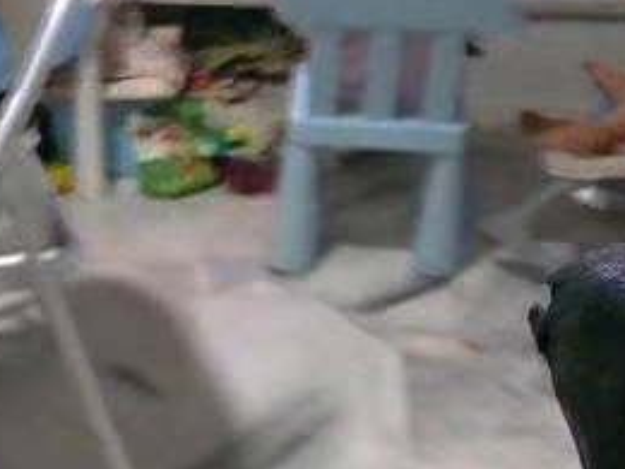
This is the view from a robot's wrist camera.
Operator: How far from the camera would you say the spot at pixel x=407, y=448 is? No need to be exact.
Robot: 131 cm
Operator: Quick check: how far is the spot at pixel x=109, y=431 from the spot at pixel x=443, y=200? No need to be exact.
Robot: 74 cm
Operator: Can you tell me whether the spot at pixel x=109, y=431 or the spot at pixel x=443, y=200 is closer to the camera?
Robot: the spot at pixel x=109, y=431
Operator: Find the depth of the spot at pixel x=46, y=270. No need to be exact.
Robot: 94 cm
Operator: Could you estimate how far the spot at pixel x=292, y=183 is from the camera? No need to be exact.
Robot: 160 cm
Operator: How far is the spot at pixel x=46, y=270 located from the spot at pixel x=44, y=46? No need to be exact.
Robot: 23 cm
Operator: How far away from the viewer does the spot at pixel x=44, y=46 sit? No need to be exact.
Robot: 82 cm
